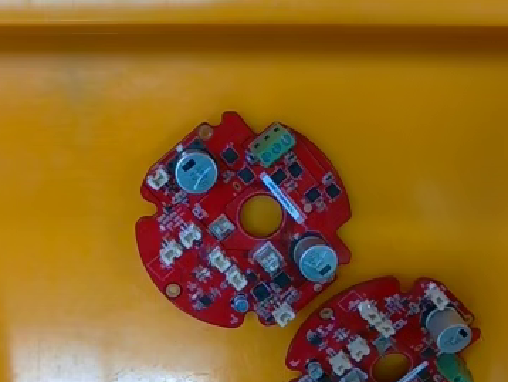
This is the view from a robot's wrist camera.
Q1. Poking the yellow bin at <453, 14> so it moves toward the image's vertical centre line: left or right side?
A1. right

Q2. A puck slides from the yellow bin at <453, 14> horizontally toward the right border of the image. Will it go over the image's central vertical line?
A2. no

